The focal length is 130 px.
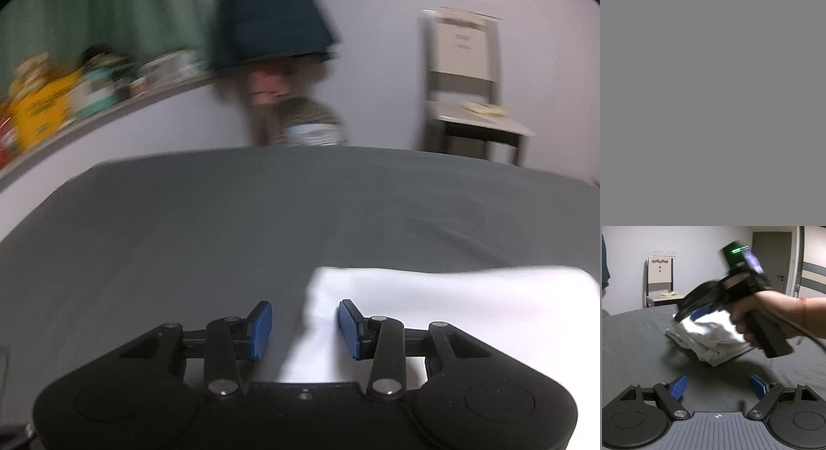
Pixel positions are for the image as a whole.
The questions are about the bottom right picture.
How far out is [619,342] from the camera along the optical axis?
0.837ft

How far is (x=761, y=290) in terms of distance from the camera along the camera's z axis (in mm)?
170

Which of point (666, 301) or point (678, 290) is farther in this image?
point (678, 290)

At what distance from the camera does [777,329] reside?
0.162 metres

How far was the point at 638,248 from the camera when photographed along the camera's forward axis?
1.073 meters

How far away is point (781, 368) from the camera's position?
0.758 feet

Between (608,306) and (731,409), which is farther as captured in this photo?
(608,306)

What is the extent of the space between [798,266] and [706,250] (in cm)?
154.7

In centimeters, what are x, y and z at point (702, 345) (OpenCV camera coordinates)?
(-1.9, 1.2, 21.8)

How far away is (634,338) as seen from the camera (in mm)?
281

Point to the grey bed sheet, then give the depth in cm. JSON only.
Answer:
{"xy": [624, 346], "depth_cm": 24.4}

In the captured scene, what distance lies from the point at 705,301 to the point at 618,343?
0.771 feet

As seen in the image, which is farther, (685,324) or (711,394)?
(685,324)

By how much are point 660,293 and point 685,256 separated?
25.39 inches

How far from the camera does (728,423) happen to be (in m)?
0.053

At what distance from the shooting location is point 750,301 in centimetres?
16.9

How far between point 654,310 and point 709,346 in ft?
1.307

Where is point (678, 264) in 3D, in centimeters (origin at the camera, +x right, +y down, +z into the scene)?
(-47.2, -97.9, 149.4)
